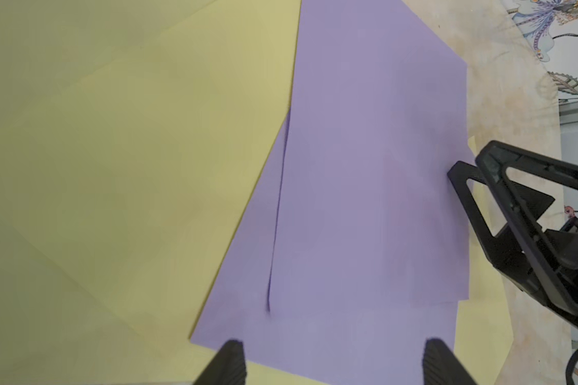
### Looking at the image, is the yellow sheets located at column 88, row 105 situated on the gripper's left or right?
left

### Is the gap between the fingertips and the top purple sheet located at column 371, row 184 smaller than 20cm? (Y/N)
Y

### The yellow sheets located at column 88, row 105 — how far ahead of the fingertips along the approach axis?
4.4cm

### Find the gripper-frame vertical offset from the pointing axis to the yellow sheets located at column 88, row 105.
up 5.4cm

